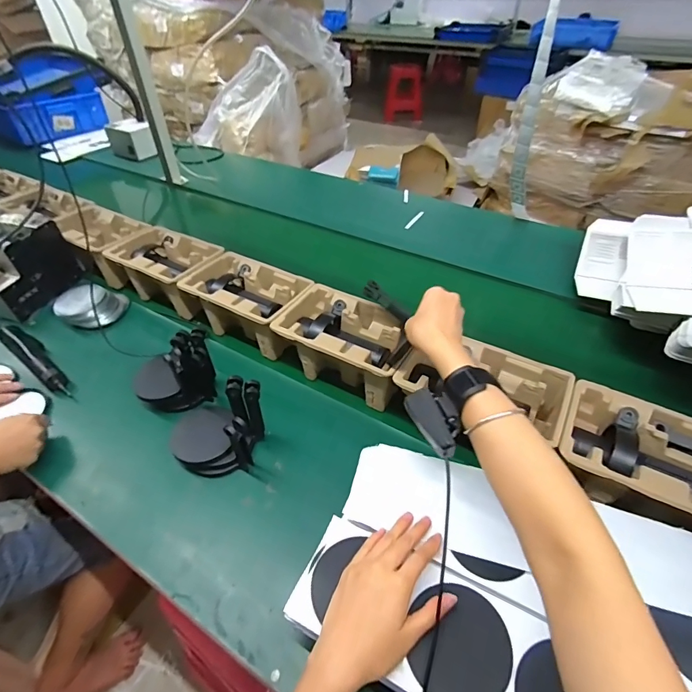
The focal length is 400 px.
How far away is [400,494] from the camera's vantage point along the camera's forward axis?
1.560 feet

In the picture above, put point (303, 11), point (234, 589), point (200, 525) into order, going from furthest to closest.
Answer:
point (303, 11) > point (200, 525) > point (234, 589)

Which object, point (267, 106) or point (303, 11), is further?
point (303, 11)

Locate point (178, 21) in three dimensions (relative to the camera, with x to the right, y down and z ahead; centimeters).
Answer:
(-77.3, -149.3, 186.4)

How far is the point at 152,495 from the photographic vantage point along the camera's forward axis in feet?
1.87

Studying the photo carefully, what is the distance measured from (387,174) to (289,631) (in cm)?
206.4

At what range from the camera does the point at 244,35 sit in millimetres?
1928

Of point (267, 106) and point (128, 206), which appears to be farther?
point (128, 206)

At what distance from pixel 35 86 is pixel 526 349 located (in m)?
2.01

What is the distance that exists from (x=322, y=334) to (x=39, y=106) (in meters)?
1.76

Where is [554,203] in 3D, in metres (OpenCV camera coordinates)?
(0.999, -0.684, 1.944)

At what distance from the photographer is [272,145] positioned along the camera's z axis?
5.333 ft

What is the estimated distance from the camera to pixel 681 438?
0.52m

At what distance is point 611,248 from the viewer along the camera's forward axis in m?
0.92

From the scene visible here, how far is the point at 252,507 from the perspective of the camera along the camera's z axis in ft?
1.82

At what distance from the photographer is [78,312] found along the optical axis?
0.81 metres

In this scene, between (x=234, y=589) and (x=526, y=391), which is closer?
(x=234, y=589)

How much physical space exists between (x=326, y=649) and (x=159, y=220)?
186.4 centimetres

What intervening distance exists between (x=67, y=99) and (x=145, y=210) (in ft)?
1.72

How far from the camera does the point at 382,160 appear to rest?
222.5cm

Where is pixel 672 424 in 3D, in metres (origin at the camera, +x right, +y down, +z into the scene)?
(0.422, 0.101, 0.524)

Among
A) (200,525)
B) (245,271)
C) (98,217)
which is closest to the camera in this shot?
(200,525)

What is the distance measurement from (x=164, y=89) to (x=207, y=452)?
7.861 feet
